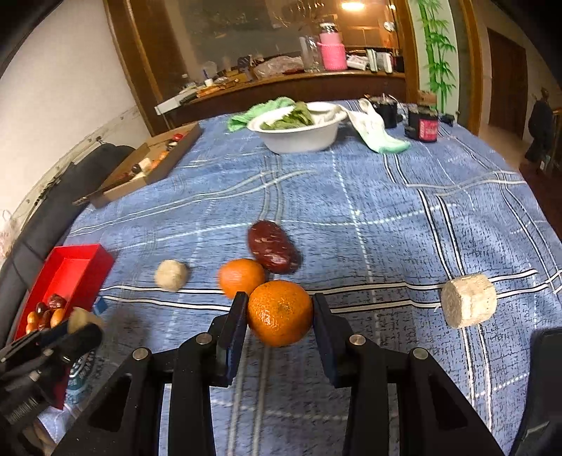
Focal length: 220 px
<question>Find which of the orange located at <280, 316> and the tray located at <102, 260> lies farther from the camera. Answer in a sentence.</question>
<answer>Of the orange located at <280, 316> and the tray located at <102, 260>, the more remote from the camera is the tray.</answer>
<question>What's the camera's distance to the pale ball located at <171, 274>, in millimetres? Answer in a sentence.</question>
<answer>The pale ball located at <171, 274> lies at roughly 172 millimetres from the camera.</answer>
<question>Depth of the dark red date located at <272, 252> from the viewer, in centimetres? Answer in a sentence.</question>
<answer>The range from the camera to the dark red date located at <272, 252> is 15.6 centimetres.</answer>
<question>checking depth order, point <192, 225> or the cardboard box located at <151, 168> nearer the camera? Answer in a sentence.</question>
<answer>Out of point <192, 225> and the cardboard box located at <151, 168>, closest to the camera is point <192, 225>.</answer>
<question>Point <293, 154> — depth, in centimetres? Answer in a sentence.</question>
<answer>The distance between the lens and point <293, 154> is 27.4 centimetres.</answer>
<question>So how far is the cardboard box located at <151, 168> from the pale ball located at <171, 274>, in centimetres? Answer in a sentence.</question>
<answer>The cardboard box located at <151, 168> and the pale ball located at <171, 274> are 30.1 centimetres apart.</answer>
